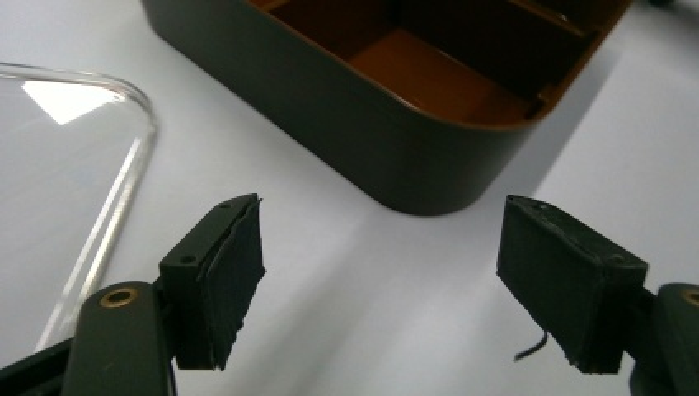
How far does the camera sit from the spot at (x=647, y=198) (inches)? 8.0 inches
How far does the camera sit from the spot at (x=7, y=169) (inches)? 6.4 inches
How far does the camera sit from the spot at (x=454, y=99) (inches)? 8.8 inches
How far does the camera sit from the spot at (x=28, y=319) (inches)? 5.2 inches
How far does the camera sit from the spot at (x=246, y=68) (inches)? 7.1 inches
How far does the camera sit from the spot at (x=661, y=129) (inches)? 9.3 inches
